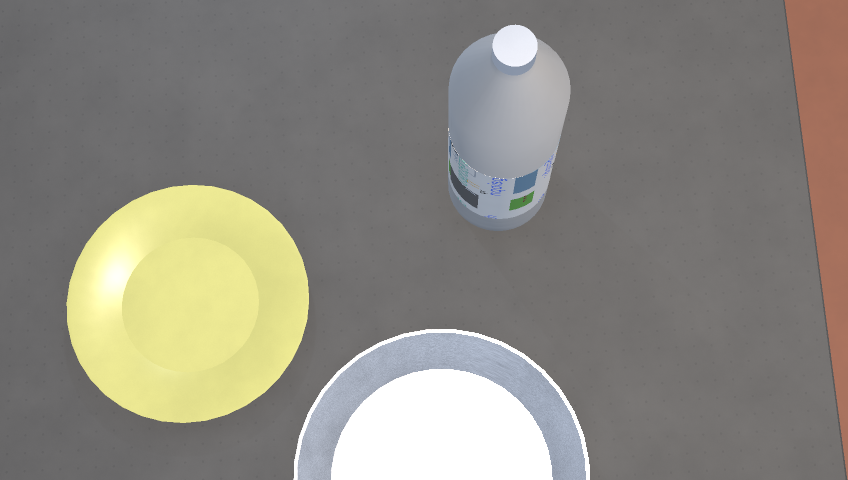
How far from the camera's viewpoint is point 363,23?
1233 mm

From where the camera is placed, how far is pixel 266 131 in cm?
120.8

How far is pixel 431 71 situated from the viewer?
1220mm

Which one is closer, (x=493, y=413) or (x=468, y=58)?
(x=468, y=58)

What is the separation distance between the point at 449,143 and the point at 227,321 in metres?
0.260

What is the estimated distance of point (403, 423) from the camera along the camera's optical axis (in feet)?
3.724

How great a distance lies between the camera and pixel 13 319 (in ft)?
3.830

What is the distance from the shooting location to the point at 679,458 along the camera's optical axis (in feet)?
3.701

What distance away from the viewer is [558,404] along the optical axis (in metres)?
1.103

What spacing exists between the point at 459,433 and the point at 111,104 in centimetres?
43.3

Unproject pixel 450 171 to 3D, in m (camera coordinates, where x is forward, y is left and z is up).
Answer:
(1.116, -0.022, 0.057)

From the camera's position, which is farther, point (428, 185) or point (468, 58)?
point (428, 185)

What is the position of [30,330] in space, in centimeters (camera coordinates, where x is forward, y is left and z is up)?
(116.5, 34.2, -7.9)

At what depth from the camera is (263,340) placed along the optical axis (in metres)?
1.150

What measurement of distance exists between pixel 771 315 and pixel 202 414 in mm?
495

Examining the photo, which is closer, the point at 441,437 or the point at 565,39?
the point at 441,437

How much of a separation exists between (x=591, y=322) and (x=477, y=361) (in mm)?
108

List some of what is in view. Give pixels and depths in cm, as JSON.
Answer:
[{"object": "bottle", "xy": [504, 127], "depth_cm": 94.3}]
